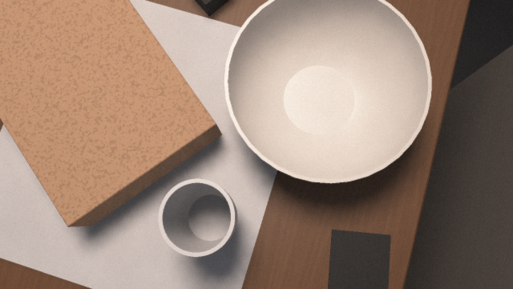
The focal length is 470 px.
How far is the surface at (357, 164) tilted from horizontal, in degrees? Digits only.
63
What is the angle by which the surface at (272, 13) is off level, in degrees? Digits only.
76
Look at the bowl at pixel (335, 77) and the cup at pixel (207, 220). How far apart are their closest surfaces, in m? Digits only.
0.04
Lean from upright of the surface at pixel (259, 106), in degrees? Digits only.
45
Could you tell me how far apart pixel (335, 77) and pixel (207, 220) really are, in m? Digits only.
0.19
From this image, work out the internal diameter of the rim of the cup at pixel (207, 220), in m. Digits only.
0.05
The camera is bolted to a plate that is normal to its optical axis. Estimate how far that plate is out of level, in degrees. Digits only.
9
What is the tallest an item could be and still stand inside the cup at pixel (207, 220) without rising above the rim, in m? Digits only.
0.09
